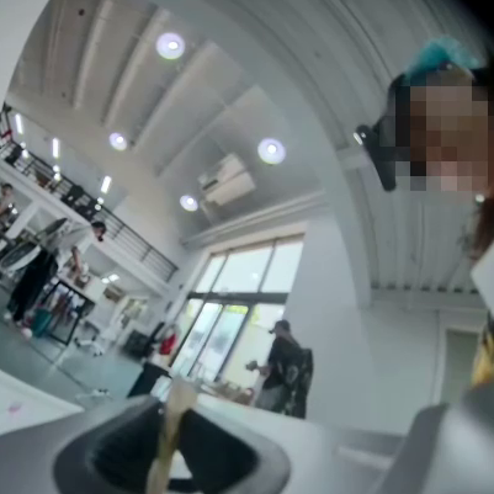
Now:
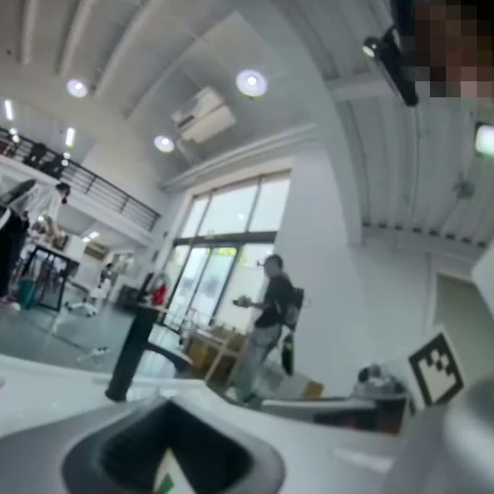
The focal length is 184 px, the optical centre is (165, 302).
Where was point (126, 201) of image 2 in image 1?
[148, 251]
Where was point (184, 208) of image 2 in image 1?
[201, 264]
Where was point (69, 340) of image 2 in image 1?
[72, 375]
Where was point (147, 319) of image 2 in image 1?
[152, 373]
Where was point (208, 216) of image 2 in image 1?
[223, 274]
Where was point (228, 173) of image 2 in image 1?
[245, 234]
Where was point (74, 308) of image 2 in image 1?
[82, 345]
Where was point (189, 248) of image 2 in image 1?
[202, 302]
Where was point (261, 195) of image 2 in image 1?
[275, 257]
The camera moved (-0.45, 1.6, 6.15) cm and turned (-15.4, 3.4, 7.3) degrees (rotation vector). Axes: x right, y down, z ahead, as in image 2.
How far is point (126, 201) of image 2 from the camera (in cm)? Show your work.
Match in image 1: (148, 251)
Lens distortion: too large to triangulate
Depth by eye: about 533.3 cm
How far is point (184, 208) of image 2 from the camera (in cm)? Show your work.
Match in image 1: (201, 264)
Lens distortion: too large to triangulate
Depth by eye: about 519.6 cm
